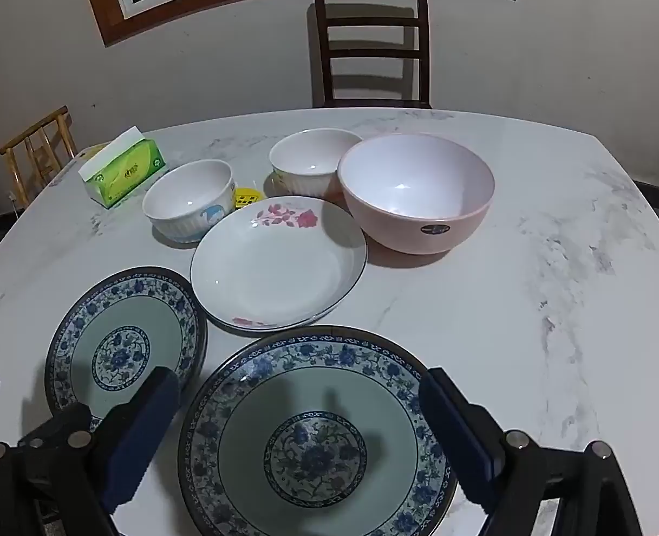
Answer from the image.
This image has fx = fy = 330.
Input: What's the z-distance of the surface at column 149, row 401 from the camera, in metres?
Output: Close to 0.079 metres.
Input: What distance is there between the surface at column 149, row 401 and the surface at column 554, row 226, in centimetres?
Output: Straight line: 44.0 centimetres.
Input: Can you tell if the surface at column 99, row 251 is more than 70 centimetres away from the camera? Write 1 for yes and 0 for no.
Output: 0
